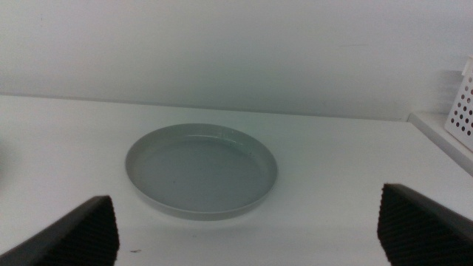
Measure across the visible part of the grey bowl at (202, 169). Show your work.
Physical size ~ 18.6 cm
Opposite edges: (127, 171), (276, 171)
Apparent size = 276 - 127 = 149 px
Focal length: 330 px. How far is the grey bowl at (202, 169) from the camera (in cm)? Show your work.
Distance from the camera = focal length * physical size / apparent size = 330 * 18.6 / 149 = 41.2 cm
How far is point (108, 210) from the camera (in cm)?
11.2
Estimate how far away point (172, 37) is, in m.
0.572
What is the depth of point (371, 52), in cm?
61.7
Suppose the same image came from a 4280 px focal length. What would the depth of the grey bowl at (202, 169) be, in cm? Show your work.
Distance from the camera = focal length * physical size / apparent size = 4280 * 18.6 / 149 = 534.3 cm
